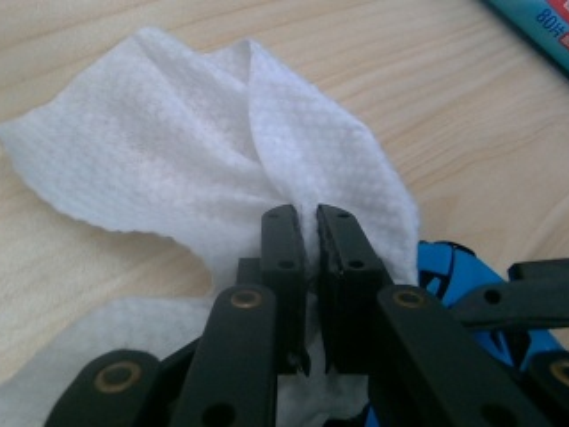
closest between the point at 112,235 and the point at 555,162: the point at 112,235
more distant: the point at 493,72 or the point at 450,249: the point at 493,72
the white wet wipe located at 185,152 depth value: 3.7 in
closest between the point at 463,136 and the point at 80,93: the point at 80,93
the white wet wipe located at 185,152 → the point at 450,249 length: 3.2 in
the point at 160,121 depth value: 3.7 in
